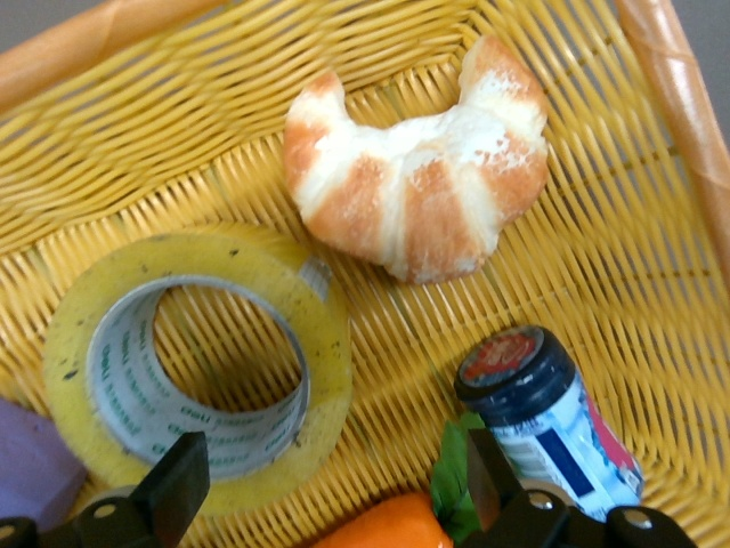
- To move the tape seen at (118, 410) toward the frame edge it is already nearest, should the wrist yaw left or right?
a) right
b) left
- a
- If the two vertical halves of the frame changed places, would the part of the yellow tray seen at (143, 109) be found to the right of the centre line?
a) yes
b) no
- a
